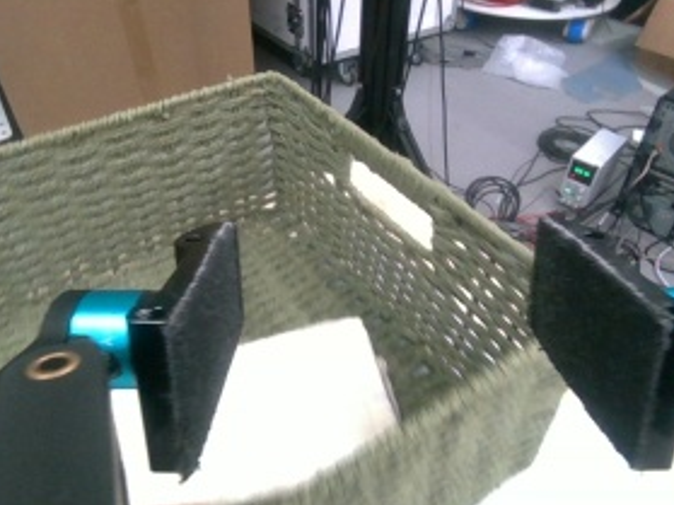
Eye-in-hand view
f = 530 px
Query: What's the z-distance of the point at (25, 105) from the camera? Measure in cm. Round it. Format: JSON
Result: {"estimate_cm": 146}
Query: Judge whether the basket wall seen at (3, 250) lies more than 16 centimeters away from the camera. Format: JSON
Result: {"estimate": true}
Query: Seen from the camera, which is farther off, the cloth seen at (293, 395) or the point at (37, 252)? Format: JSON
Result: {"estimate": "point at (37, 252)"}
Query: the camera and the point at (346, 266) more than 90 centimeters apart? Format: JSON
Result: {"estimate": false}
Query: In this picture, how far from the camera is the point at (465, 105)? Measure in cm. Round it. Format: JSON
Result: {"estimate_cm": 202}
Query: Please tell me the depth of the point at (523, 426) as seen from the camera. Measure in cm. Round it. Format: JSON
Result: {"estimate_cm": 23}
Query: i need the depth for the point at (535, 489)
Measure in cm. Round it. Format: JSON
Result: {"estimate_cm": 27}
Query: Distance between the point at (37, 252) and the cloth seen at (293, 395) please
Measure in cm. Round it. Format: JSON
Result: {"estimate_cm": 19}
